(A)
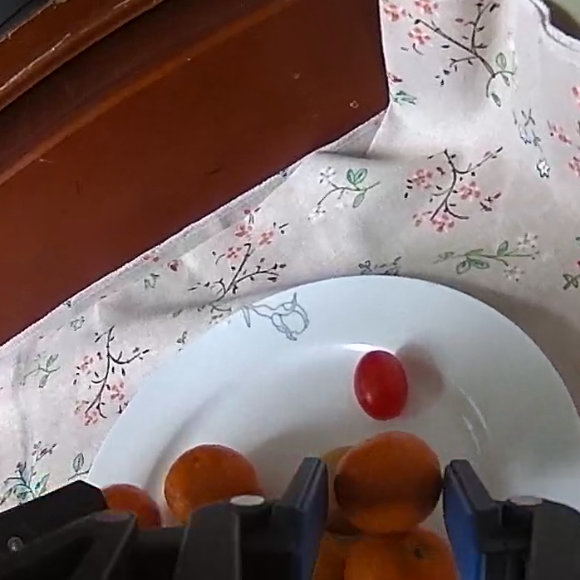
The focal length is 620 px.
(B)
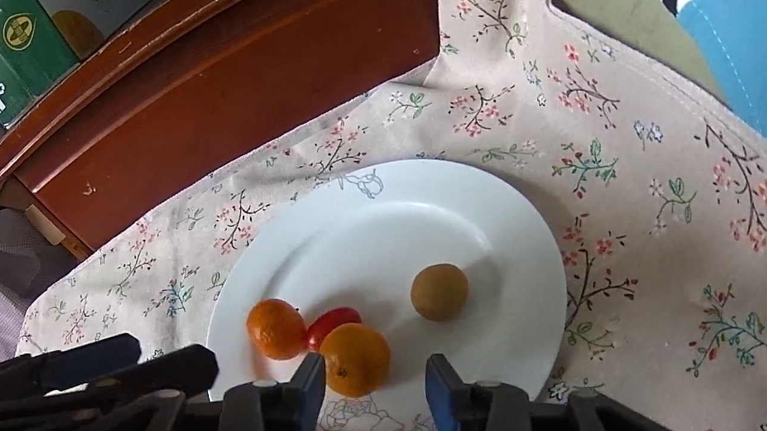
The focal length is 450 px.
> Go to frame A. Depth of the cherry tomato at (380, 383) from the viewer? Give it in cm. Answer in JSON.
{"value_cm": 21.9}
